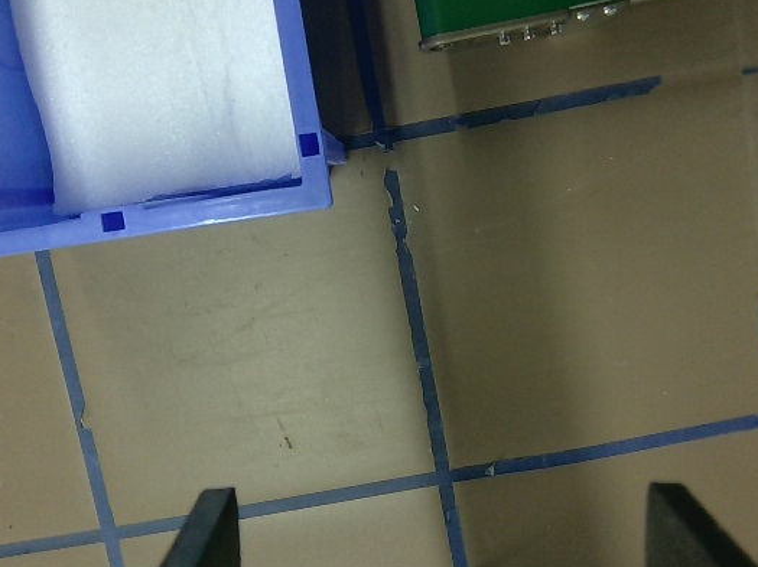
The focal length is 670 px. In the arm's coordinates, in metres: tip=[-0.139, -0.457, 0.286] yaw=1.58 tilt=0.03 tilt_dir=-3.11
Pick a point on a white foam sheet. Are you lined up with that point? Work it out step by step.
White foam sheet: at (145, 13)
Going straight down, the gripper lands at: (407, 313)
Offset right in the picture ~ -0.154 m
Offset up in the picture ~ 0.189 m
Picture right, in the arm's axes = (cos(yaw), sin(yaw)) = (cos(1.58), sin(1.58)) = (-0.009, 1.000)
Picture up, in the arm's axes = (-sin(yaw), cos(yaw)) = (-1.000, -0.009)
Move = offset right * picture right + offset up * picture up = -0.154 * (-0.009, 1.000) + 0.189 * (-1.000, -0.009) = (-0.188, -0.156) m
New position = tip + move = (-0.139, -0.457) + (-0.188, -0.156) = (-0.327, -0.613) m
Length of the move = sqrt((-0.188)**2 + (-0.156)**2) = 0.244 m
Lined up (within 0.02 m)? 0.244 >= 0.02, so no
